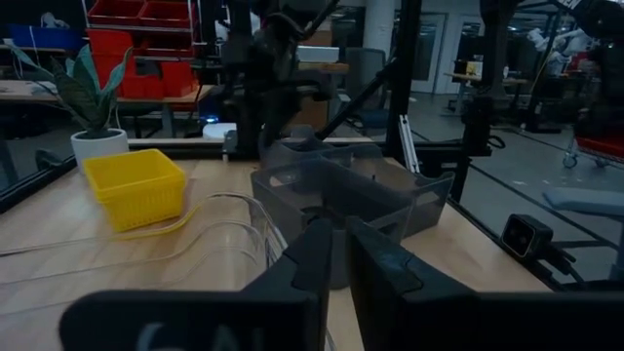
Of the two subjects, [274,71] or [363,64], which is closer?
[274,71]

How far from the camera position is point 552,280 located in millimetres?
370

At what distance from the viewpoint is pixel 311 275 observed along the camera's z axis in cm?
6.5

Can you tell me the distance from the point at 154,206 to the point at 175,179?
1.93 inches

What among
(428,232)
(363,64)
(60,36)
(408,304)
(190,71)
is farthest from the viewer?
(60,36)

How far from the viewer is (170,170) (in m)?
0.502

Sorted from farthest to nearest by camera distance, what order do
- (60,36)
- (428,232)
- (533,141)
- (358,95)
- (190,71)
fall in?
(533,141) → (60,36) → (190,71) → (358,95) → (428,232)

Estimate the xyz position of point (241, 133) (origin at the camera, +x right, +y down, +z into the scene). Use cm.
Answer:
(-16.8, -10.5, 72.8)

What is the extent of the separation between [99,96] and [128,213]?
30.9cm

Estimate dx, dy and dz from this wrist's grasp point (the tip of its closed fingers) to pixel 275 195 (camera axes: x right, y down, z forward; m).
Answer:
(-0.060, 0.002, 0.291)

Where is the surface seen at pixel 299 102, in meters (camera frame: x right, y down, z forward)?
(-0.020, -0.105, 0.437)

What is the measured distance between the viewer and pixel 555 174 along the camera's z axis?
340.8 centimetres

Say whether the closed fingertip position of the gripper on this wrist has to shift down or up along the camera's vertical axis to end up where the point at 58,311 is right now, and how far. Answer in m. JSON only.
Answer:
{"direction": "down", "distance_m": 0.112}

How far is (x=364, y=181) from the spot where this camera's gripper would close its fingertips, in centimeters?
33.8

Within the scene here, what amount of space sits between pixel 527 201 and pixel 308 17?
9.890 ft

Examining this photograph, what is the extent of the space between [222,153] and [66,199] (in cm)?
31.5

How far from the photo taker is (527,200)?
8.845ft

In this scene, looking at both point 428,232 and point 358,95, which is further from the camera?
point 358,95

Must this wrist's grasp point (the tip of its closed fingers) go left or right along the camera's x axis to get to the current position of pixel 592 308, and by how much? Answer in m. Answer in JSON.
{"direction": "right", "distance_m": 0.021}

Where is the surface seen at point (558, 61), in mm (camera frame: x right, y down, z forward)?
(3543, -1697, 4538)

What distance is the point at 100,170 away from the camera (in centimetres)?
50.4

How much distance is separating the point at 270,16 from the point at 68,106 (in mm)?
438

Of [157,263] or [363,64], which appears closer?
[157,263]

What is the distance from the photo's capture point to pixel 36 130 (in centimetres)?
346.1

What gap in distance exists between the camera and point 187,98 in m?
2.081

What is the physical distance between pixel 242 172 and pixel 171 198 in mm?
222

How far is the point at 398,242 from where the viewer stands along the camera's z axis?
409 mm
